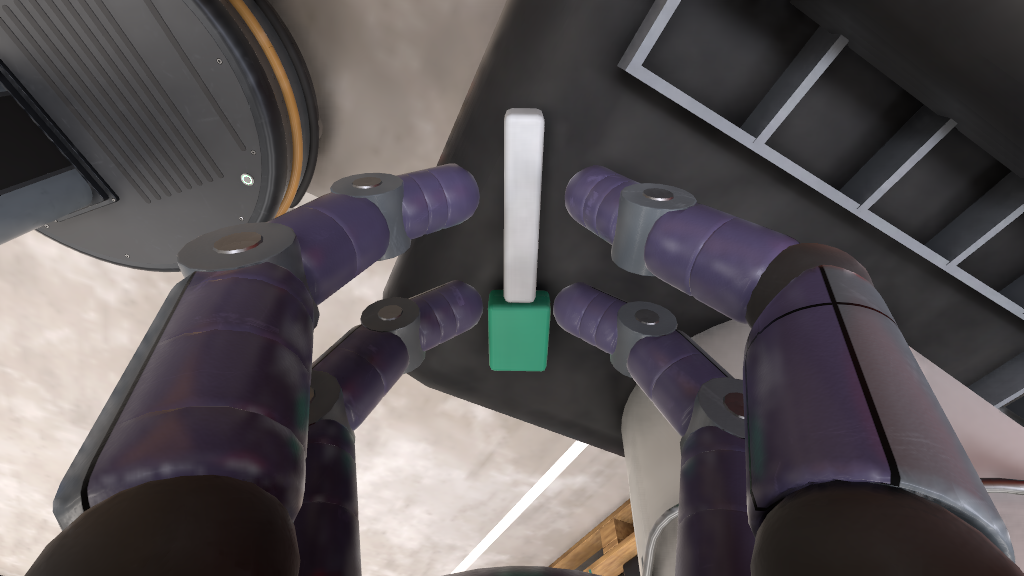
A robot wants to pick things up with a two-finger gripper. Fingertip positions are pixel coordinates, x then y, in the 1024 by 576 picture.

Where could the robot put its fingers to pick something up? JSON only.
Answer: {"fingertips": [[484, 251], [559, 252]]}

